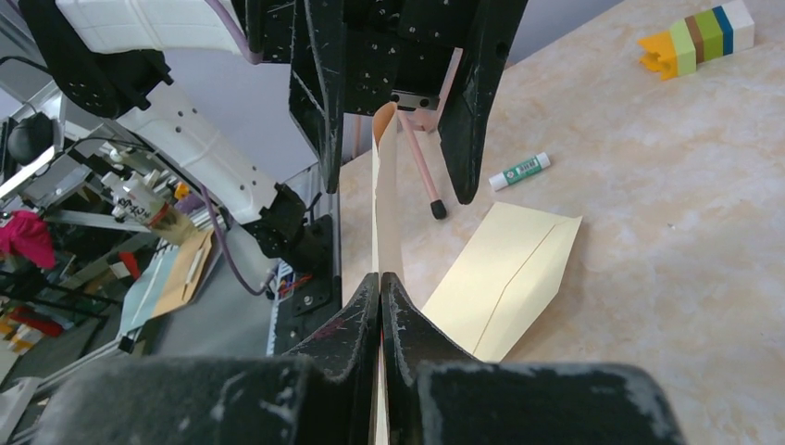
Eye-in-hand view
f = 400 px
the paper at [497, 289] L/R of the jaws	Right
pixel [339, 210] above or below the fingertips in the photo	Above
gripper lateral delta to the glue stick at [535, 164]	0.193 meters to the right
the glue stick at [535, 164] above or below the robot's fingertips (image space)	Above
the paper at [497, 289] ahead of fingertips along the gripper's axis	0.158 meters
